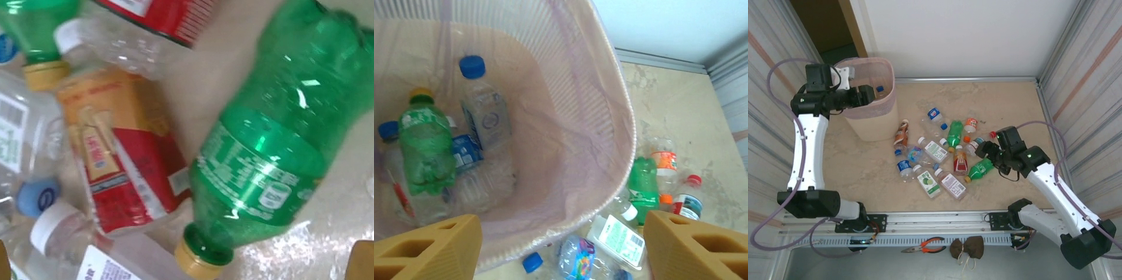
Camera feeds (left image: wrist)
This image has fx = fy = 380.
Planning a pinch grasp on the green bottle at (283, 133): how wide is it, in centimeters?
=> Close to 5 centimeters.
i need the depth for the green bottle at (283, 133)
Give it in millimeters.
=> The depth is 165 millimeters.
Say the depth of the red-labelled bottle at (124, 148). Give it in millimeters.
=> The red-labelled bottle at (124, 148) sits about 212 millimeters away.
